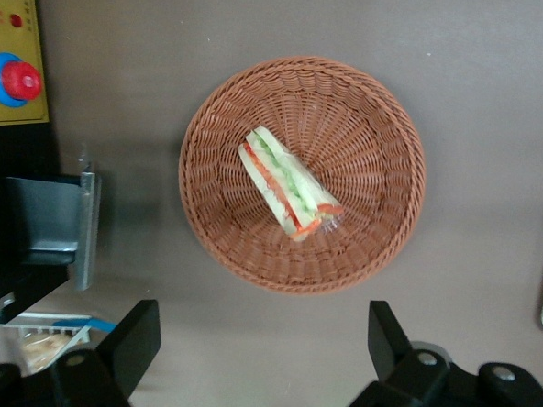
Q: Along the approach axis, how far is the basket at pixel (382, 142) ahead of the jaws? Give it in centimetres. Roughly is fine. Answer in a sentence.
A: For the fingertips to be even with the basket at pixel (382, 142), the arm must advance 29 centimetres.
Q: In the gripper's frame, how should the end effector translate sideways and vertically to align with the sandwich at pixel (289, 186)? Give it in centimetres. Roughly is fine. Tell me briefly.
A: Move the gripper 1 centimetre right and 2 centimetres up.
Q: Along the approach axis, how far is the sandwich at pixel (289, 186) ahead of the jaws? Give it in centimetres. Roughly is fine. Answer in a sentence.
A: For the fingertips to be even with the sandwich at pixel (289, 186), the arm must advance 22 centimetres.
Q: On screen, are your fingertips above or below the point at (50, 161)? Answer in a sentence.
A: The fingertips appear below the point at (50, 161) in the picture.
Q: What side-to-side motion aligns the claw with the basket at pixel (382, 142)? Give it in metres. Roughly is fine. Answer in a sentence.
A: The horizontal offset in the image from the tool tip to the basket at pixel (382, 142) is 0.12 metres right.
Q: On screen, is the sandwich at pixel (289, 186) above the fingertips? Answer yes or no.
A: Yes.
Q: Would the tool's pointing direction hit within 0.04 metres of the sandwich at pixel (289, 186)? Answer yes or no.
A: Yes
